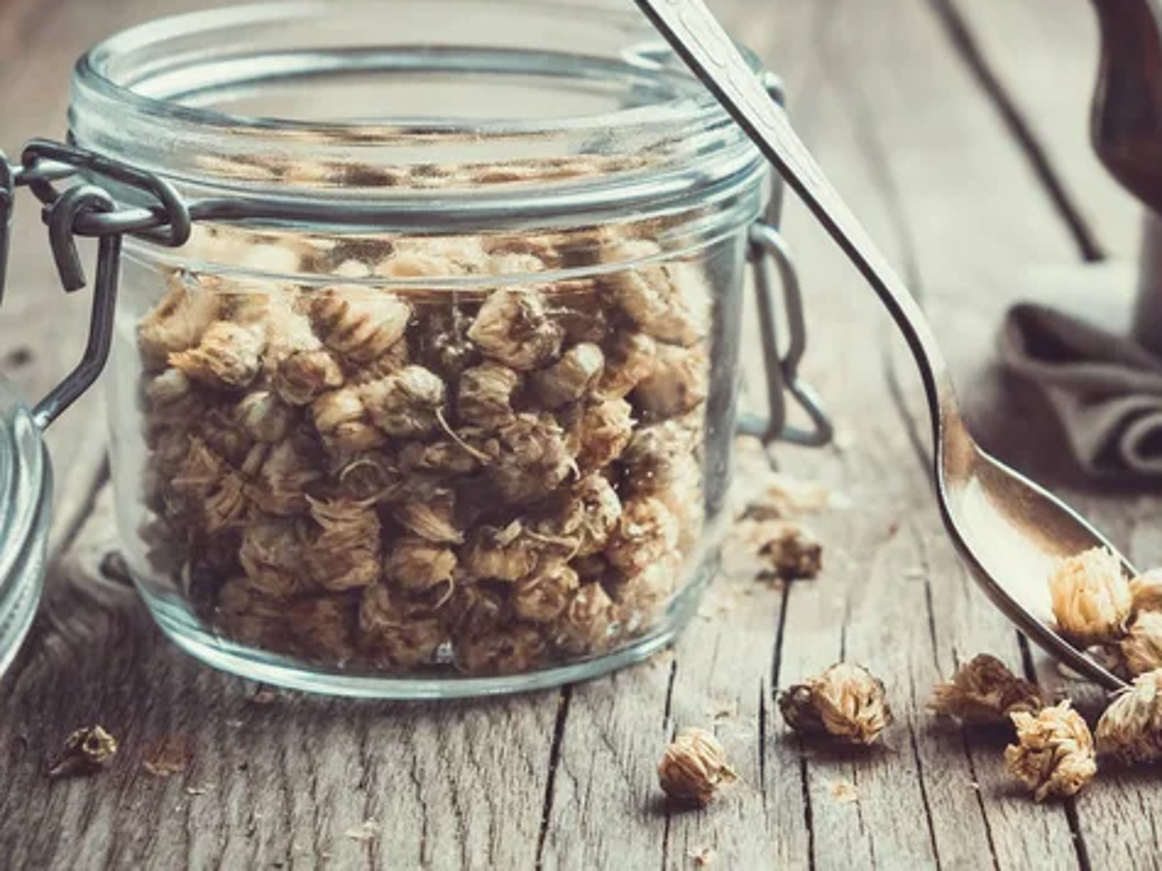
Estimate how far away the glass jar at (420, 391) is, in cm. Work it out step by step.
Edges: (109, 355), (740, 355)
Physical size ≈ 8.7 cm
Size in pixels = 740 − 109 = 631 px
Focal length ≈ 3690 px
Depth = focal length × physical size ÷ size in pixels = 3690 × 8.7 ÷ 631 = 50.9 cm
